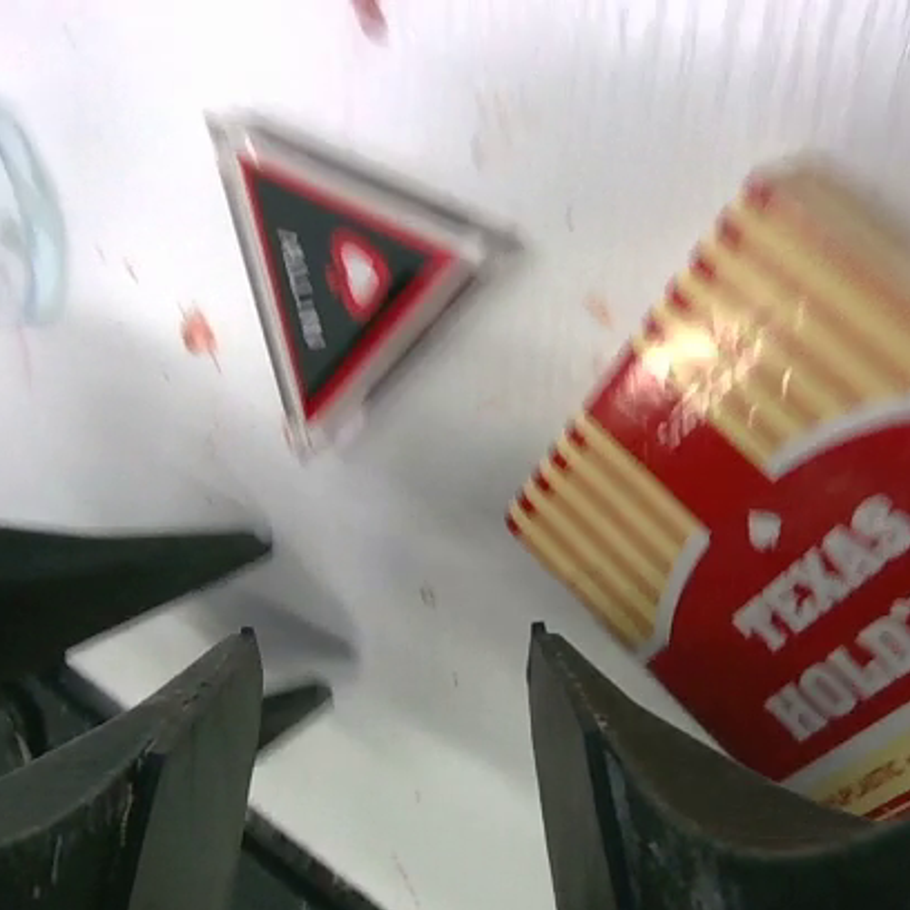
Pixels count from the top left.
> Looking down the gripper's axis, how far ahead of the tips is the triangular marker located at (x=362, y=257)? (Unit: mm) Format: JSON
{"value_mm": 63}
